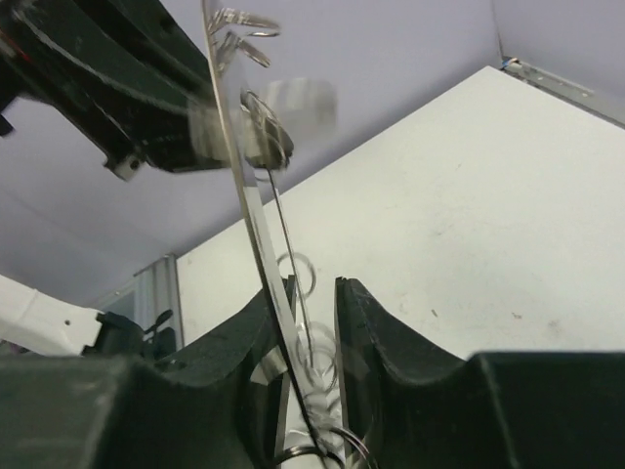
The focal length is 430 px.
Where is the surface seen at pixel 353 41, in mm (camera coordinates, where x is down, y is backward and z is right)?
(-322, -703, 68)

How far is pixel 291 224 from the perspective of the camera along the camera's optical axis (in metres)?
0.744

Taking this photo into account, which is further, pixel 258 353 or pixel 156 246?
pixel 156 246

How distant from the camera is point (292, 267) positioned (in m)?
0.668

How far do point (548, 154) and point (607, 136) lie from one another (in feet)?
0.255

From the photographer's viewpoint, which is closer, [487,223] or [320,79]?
[487,223]

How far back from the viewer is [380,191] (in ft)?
2.289

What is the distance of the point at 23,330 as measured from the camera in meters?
0.479

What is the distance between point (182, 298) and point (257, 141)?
60.5 centimetres

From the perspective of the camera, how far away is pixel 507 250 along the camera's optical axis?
52.1 centimetres

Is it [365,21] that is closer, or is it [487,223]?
[487,223]

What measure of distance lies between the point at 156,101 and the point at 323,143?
624mm

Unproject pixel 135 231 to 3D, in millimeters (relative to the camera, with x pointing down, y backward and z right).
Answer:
(-6, -791, -328)

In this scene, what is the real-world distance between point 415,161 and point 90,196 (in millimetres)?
554

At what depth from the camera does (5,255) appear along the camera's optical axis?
741 millimetres

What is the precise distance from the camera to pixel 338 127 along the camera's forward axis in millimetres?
790

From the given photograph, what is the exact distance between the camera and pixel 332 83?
28.94 inches
